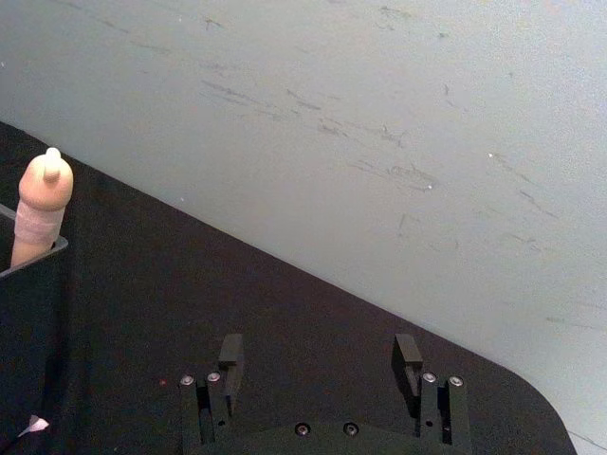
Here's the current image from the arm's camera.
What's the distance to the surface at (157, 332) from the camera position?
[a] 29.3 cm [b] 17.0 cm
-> [a] 29.3 cm
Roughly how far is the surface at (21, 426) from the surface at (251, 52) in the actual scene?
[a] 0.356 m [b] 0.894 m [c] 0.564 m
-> [a] 0.356 m
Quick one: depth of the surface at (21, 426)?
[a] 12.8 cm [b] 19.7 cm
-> [b] 19.7 cm
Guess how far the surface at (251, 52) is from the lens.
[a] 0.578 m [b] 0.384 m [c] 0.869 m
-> [b] 0.384 m
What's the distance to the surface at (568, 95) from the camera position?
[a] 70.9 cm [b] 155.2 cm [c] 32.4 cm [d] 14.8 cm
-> [c] 32.4 cm
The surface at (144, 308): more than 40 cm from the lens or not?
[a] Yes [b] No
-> [b] No
